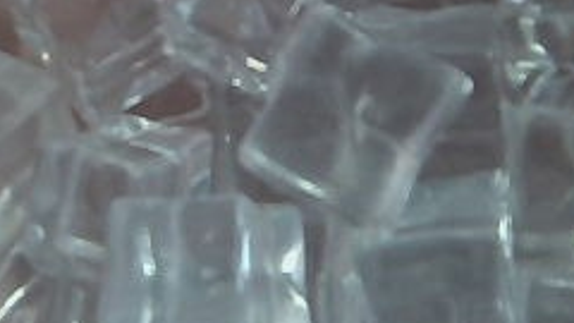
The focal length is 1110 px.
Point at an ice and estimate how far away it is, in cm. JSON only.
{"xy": [204, 271], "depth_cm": 15.4}
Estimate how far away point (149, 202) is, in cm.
15.8
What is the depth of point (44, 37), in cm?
17.3
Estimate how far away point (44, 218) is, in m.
0.170
